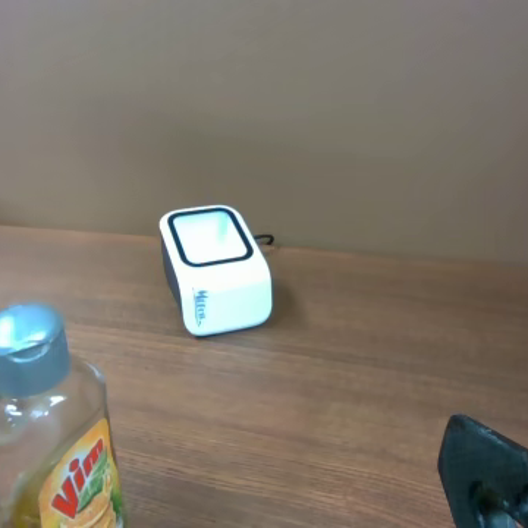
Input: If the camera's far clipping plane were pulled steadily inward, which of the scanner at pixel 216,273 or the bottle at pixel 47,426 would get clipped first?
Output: The scanner
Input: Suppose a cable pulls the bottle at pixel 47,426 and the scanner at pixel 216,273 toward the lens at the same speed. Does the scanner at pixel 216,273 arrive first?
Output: No
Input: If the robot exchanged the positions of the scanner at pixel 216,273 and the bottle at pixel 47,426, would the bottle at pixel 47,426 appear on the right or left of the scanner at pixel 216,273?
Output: Right
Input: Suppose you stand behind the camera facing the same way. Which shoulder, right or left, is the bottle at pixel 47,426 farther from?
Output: Right
